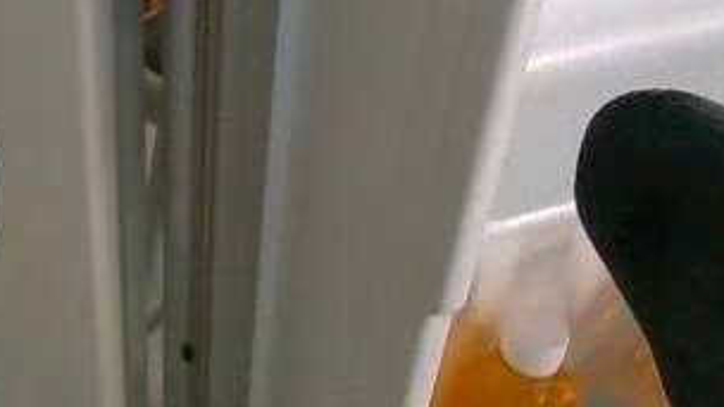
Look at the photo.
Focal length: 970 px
Prompt: What's the minimum gripper opening that fits around the white ribbed cap?
Response: Around 2.9 cm, I'd say.

Prompt: How far from the camera would you say the white ribbed cap is?
Response: The white ribbed cap sits about 44.3 cm away.

